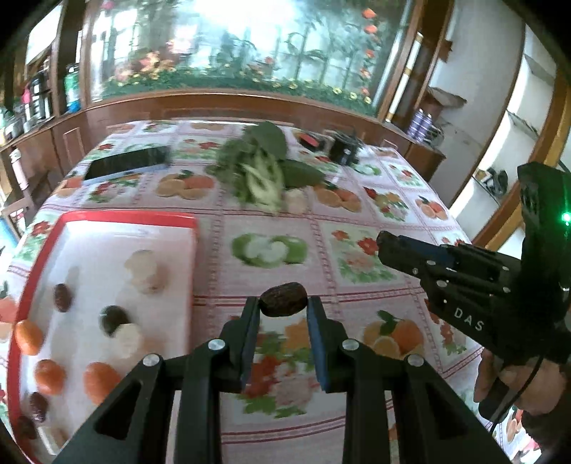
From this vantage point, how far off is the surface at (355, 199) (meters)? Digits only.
0.358
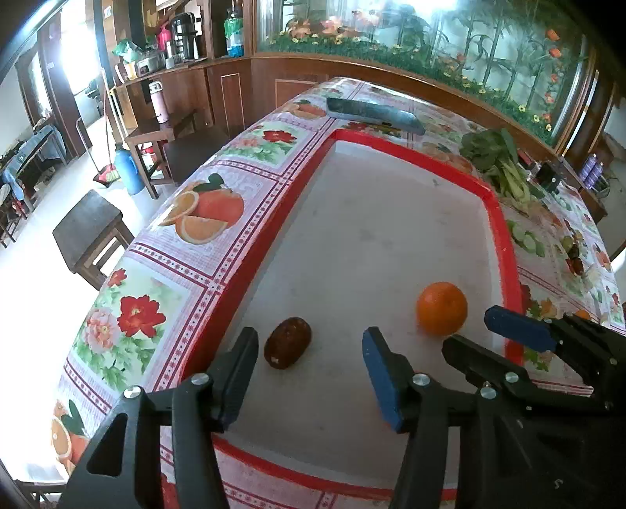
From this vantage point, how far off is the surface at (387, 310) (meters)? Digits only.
0.158
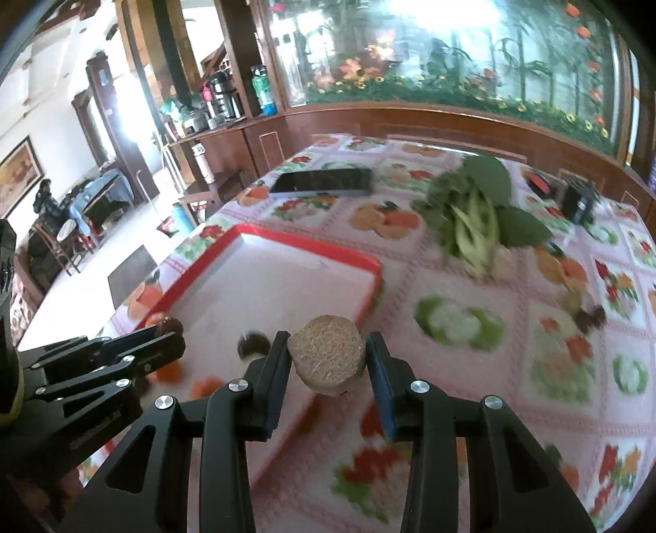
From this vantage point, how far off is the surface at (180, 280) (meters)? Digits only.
0.257
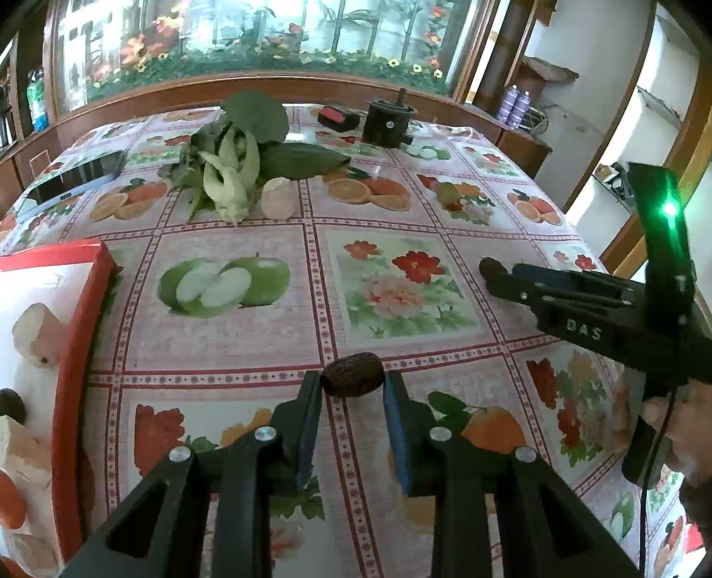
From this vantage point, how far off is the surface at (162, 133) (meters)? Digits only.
0.295
